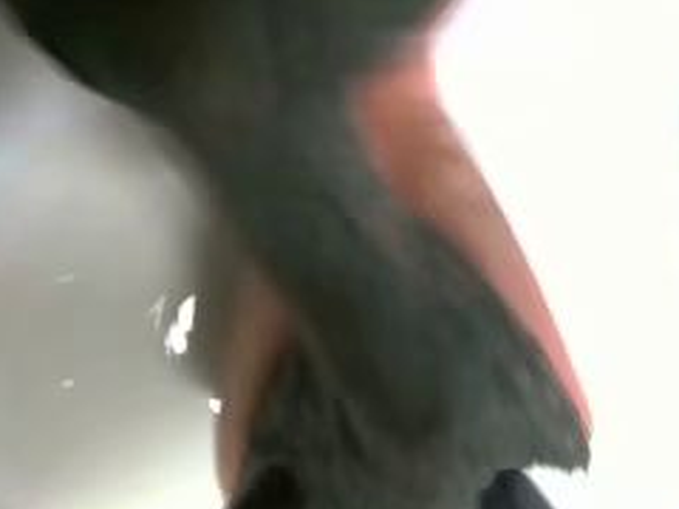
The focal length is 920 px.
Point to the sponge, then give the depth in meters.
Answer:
[332, 213], 0.120 meters

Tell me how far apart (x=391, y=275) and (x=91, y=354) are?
1.99 inches

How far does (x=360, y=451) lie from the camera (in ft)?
0.396

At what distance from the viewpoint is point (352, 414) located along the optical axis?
0.121m

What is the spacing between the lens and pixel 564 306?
15.2 cm

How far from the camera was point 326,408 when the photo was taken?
121 millimetres

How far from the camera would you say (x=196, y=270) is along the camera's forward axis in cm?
13.8

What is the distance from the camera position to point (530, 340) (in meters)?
0.127

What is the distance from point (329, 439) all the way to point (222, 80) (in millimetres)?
48

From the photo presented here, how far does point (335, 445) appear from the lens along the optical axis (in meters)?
0.121

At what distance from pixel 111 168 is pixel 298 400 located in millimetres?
40

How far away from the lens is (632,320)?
0.157 m

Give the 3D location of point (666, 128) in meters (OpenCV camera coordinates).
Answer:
(0.050, -0.019, 0.138)

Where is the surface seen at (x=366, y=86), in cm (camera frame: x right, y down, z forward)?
(0.4, -2.2, 12.0)

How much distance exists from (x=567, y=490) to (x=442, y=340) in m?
0.069
